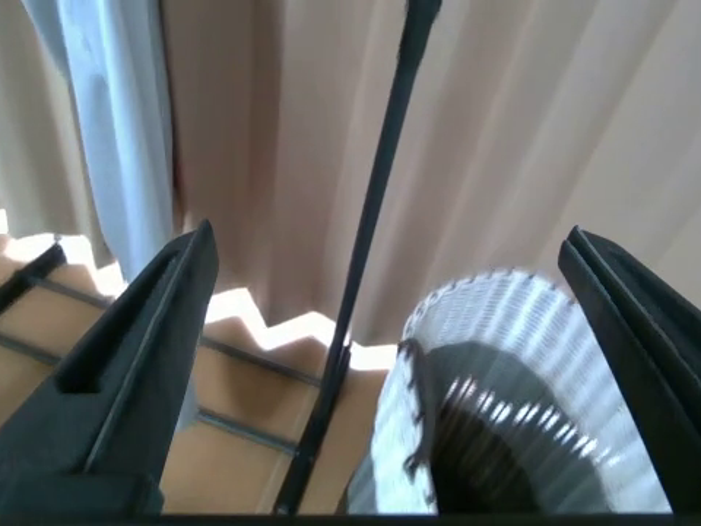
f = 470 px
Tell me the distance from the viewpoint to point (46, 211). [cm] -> 99.9 cm
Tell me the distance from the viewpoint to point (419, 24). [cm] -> 44.6 cm
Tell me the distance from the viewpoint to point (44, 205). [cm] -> 98.5 cm
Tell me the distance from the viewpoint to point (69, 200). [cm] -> 96.4 cm
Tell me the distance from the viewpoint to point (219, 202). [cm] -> 89.5 cm
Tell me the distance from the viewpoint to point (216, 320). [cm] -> 104.1 cm
